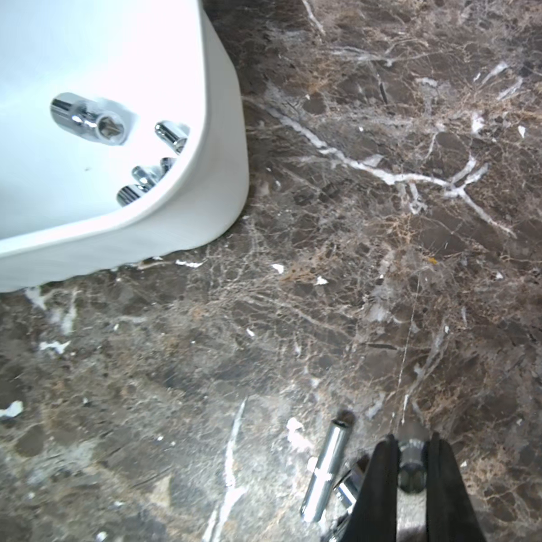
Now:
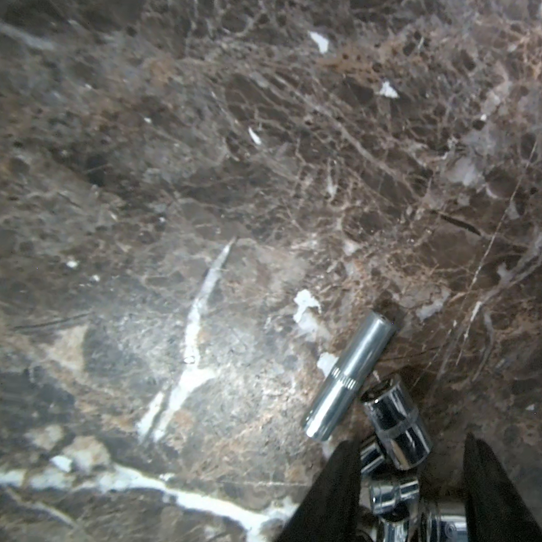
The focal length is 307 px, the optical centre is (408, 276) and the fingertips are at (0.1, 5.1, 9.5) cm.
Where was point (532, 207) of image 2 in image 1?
[427, 321]
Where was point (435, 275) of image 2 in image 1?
[373, 384]
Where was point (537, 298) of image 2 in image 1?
[446, 381]
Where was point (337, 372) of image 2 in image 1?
[317, 471]
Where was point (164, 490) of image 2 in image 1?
out of view
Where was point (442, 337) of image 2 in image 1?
[387, 427]
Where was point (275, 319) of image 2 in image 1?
[277, 443]
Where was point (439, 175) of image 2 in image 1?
[362, 320]
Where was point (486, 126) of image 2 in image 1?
[384, 281]
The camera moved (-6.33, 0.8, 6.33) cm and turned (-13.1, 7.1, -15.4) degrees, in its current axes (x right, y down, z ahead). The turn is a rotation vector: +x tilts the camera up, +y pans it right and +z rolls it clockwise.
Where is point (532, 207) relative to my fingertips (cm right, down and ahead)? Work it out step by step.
Match in image 1: (427, 321)
Lens distortion: small
With the camera's turn undone = (427, 321) rotated by (13.1, -7.1, 15.4) degrees = (386, 249)
Parallax in x = 386 - 532 = -146 px
Pixels from centre = 386 - 408 = -22 px
Depth = (focal length * move right - pixels from centre * move ahead) / parallax = (307 * (-6.33) - (-22) * 6.33) / (-146) = (-1943.31 - (-139.26)) / (-146) = -1804.05 / (-146) = 12.4 cm
Right of the camera ≈ 5.0 cm
Down from the camera ≈ -2.6 cm
From the fingertips = (right, down, depth) - fingertips = (5.0, -2.6, 12.4) - (0.1, 5.1, 9.5) = (4.9, -7.7, 2.9) cm
Between the fingers? no
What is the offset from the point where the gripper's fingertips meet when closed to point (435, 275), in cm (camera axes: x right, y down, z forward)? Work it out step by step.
Match in image 1: (373, 384)
Lens distortion: small
With the camera's turn undone = (373, 384) rotated by (13.1, -7.1, 15.4) degrees = (319, 295)
Parallax in x = 319 - 435 = -116 px
Pixels from centre = 319 - 408 = -89 px
Depth = (focal length * move right - pixels from centre * move ahead) / parallax = (307 * (-6.33) - (-89) * 6.33) / (-116) = (-1943.31 - (-563.37)) / (-116) = -1379.94 / (-116) = 11.9 cm
Right of the camera = (x - centre x) * depth / focal length = (435 - 408) * 11.9 / 307 = 1.0 cm
Down from the camera = (y - centre y) * depth / focal length = (275 - 276) * 11.9 / 307 = 0.0 cm
From the fingertips = (right, down, depth) - fingertips = (1.0, 0.0, 11.9) - (0.1, 5.1, 9.5) = (0.9, -5.1, 2.4) cm
Between the fingers? no
